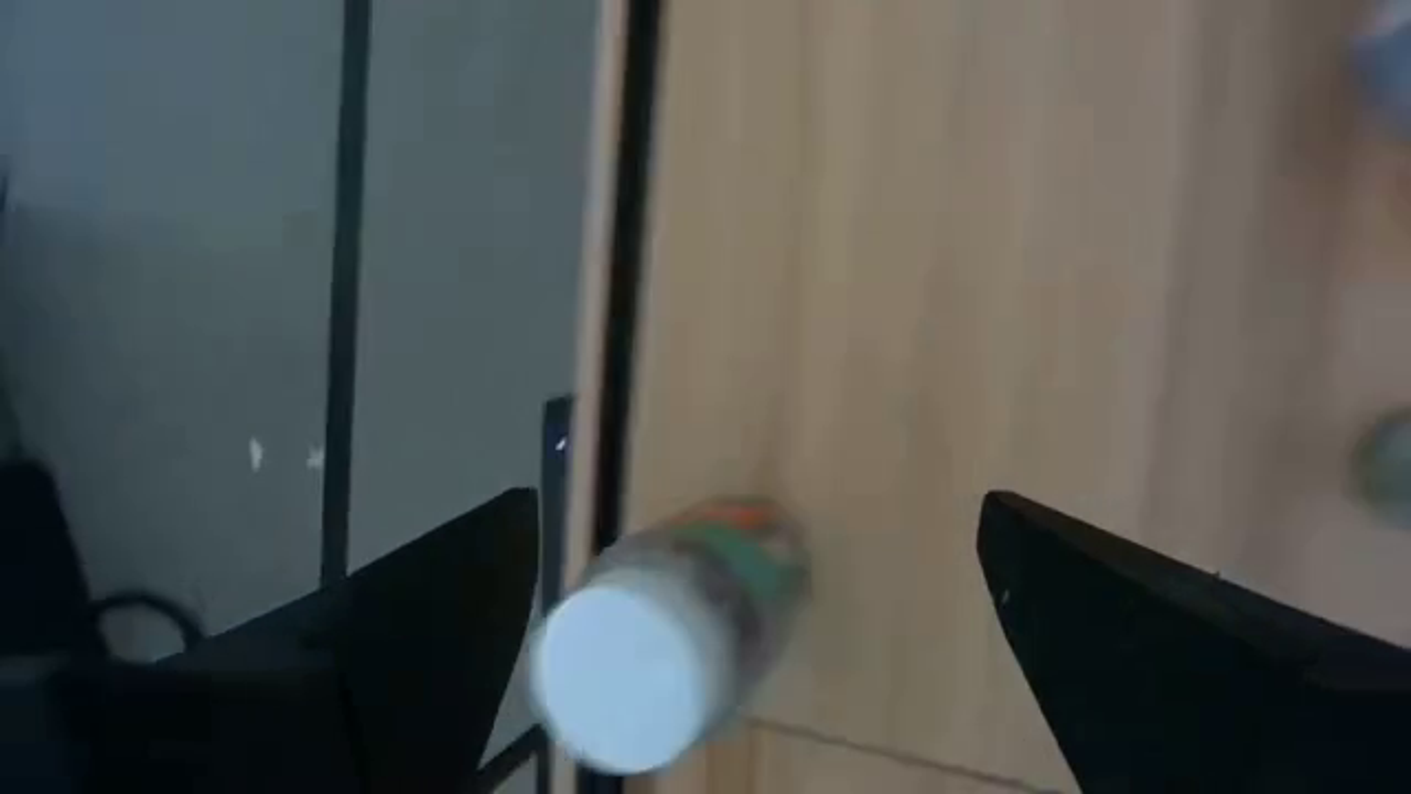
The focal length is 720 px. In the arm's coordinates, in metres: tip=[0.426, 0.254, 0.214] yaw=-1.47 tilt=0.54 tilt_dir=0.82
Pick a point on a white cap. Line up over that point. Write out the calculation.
White cap: pixel (633, 649)
Where the gripper would land: (905, 474)
Gap right in the image ~ -0.051 m
Gap up in the image ~ -0.037 m
Image right, in the arm's axes = (cos(yaw), sin(yaw)) = (cos(-1.47), sin(-1.47)) = (0.101, -0.995)
Image up, in the arm's axes = (-sin(yaw), cos(yaw)) = (0.995, 0.101)
Move = gap right * image right + gap up * image up = -0.051 * (0.101, -0.995) + (-0.037) * (0.995, 0.101) = (-0.042, 0.047) m
Goal = tip + move = (0.426, 0.254) + (-0.042, 0.047) = (0.384, 0.301) m
Distance to move = sqrt((-0.042)**2 + 0.047**2) = 0.063 m
Lined up already (within 0.02 m)? 0.063 >= 0.02, so no
